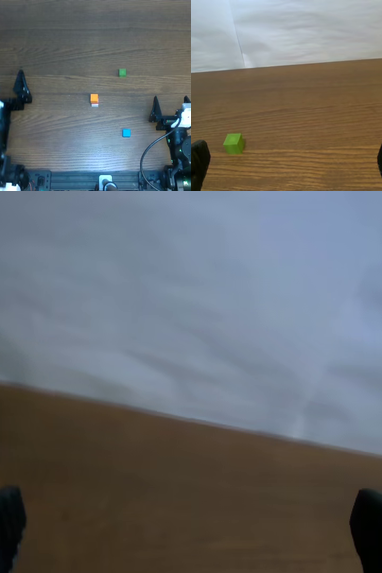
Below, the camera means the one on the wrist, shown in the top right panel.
> I need the width of the green cube at (234, 143). Use inches. Reply in plain English.
1.4 inches, roughly.
> Tell me the distance from the viewpoint to the green cube at (234, 143). Use inches. Reply in plain English.
It's about 12.0 inches away.
